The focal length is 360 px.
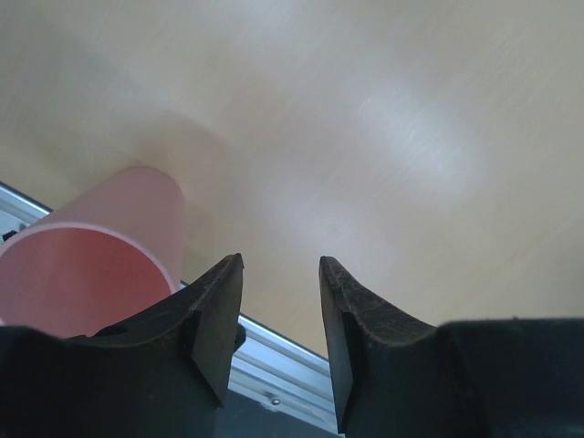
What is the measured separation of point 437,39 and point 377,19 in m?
0.049

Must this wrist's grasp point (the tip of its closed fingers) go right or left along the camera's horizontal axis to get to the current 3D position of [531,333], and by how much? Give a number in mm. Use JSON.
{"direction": "right", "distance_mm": 28}

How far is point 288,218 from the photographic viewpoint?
0.307 meters

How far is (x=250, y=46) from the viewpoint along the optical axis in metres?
0.245

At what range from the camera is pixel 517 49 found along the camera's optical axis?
270mm

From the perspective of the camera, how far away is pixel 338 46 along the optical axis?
0.829 ft

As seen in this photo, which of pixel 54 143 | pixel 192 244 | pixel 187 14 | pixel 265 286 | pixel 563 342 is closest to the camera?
pixel 563 342

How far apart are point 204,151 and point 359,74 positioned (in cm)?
12.9

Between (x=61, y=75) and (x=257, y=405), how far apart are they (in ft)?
1.205

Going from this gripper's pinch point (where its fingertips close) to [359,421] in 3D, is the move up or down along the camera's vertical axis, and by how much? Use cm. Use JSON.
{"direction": "down", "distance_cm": 2.5}

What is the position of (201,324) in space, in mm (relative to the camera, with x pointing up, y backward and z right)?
(-24, -85, -22)

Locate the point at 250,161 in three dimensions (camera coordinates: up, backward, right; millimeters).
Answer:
(49, -281, -35)

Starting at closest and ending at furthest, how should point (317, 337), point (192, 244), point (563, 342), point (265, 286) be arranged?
point (563, 342), point (192, 244), point (265, 286), point (317, 337)

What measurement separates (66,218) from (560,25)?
35.3 centimetres

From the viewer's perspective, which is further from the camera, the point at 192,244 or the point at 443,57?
the point at 192,244

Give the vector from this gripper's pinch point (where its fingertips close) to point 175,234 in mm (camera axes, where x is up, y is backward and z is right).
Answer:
(10, -63, -65)

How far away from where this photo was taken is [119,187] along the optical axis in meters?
0.214

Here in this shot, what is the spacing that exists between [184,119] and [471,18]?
221 millimetres

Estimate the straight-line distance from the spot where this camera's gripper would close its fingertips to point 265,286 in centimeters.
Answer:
19.1

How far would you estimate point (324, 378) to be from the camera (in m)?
0.399

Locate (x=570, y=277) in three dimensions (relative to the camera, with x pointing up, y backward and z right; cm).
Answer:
(-5.9, -38.6, 30.2)

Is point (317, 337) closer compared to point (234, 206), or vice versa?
point (234, 206)

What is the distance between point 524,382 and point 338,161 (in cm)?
26.8

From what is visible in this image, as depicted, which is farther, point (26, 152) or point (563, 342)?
point (26, 152)

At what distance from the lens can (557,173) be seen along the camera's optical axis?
1.064 ft

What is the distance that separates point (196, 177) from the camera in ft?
0.921

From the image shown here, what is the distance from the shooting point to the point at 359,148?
0.288m
